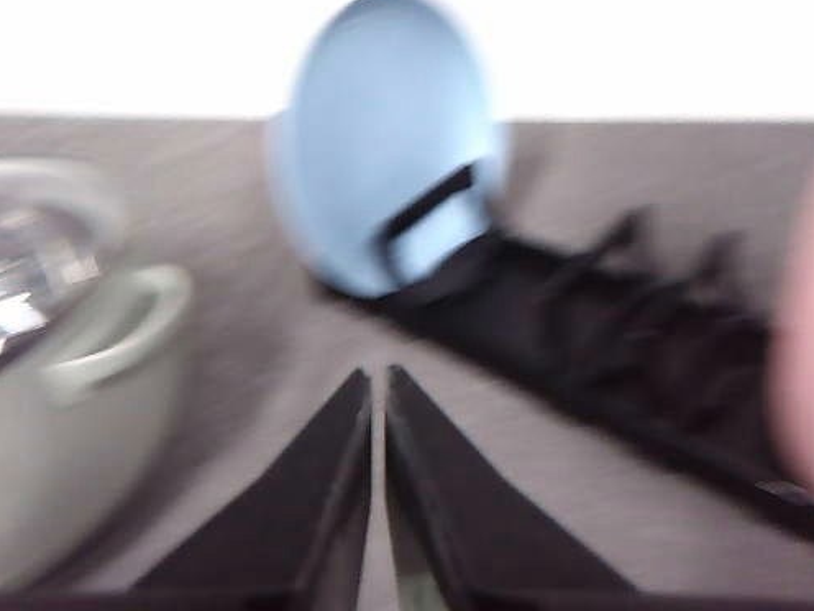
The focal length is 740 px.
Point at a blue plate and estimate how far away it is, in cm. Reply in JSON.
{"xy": [383, 133], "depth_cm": 51.8}
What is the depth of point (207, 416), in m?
0.46
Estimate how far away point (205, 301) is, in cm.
56.1
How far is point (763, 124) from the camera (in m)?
0.68
